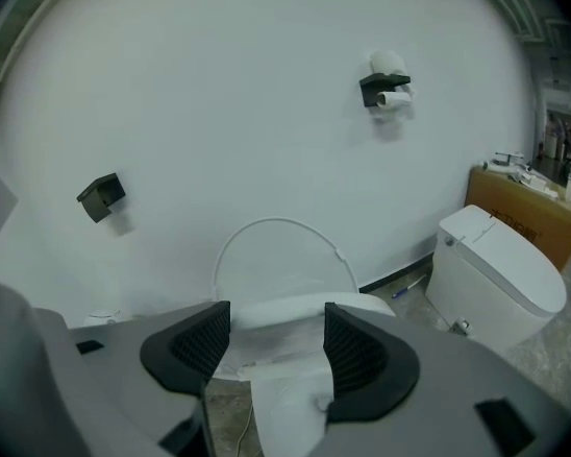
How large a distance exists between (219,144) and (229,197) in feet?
0.59

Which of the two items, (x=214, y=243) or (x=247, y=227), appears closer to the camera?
(x=247, y=227)

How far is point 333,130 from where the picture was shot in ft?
1.55

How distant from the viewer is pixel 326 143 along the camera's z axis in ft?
1.60

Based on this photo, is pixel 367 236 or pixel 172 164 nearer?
pixel 172 164

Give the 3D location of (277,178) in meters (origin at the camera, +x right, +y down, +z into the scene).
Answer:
(-0.026, -0.169, 0.519)

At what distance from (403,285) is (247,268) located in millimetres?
1030

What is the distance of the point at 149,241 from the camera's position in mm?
537

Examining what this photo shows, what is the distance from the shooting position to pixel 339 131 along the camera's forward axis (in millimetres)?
475

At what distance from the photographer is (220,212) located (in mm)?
537

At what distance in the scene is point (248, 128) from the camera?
1.420 feet

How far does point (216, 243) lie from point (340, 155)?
22.51 inches

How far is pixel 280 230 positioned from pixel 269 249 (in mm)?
46

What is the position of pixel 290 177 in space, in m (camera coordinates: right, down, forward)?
(0.017, -0.174, 0.524)

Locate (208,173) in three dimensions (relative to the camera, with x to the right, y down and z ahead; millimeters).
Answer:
(-255, -183, 473)

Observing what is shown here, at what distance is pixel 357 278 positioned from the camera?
0.82 meters

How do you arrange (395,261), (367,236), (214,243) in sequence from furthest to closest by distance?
(395,261) → (367,236) → (214,243)

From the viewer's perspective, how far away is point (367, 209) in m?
0.63

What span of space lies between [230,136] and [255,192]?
0.20 m

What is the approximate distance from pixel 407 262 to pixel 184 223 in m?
1.22

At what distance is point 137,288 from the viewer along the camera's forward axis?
642 mm

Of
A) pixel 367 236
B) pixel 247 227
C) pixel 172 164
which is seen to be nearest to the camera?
pixel 247 227
